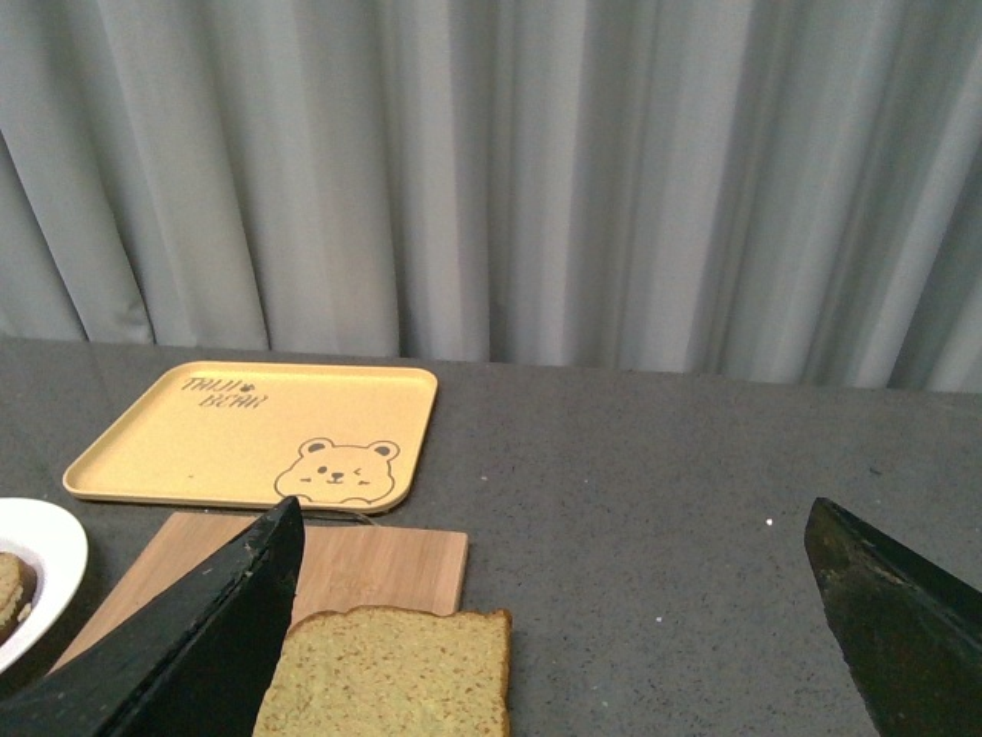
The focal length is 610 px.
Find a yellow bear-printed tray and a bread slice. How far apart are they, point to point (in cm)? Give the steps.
Yellow bear-printed tray: pixel (223, 433), depth ~ 60.9 cm
Bread slice: pixel (384, 671), depth ~ 35.5 cm
Gap in the image plane ~ 23.6 cm
Depth gap = 60.9 - 35.5 = 25.4 cm
Distance = sqrt(gap in the image plane**2 + depth gap**2) = sqrt(23.6**2 + 25.4**2) = 34.7 cm
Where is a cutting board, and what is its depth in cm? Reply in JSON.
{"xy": [396, 567], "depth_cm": 44.2}
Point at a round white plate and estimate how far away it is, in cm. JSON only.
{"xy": [42, 533], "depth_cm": 45.2}
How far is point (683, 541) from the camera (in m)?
0.483
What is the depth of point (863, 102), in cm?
56.0
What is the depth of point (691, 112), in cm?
59.0
